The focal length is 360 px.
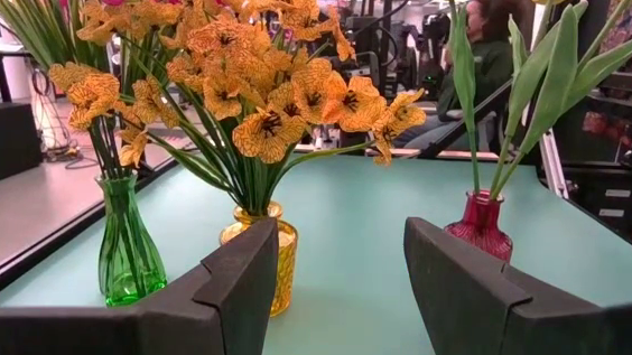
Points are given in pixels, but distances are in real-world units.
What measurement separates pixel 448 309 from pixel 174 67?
0.23 m

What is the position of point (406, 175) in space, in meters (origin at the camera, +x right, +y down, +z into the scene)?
(0.180, -0.005, 0.726)

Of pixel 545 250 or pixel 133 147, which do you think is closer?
pixel 133 147

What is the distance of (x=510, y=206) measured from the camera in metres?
0.60

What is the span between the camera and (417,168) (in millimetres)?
764

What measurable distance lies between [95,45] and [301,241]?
1.046 ft

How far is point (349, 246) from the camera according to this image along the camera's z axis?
0.47 metres

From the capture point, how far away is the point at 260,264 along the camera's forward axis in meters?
0.08

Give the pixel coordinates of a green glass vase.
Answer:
[129,248]

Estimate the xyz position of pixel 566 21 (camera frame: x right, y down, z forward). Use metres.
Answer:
(0.177, -0.110, 0.254)

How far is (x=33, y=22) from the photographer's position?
25.4cm

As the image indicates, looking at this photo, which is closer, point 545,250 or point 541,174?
point 545,250

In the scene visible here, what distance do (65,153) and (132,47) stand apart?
4.04m

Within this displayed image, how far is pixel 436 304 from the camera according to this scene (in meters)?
0.09

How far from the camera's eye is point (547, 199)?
63.2cm

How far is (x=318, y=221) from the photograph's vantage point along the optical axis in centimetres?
53.5

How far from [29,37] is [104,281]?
22.3cm

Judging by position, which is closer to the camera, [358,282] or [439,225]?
[358,282]
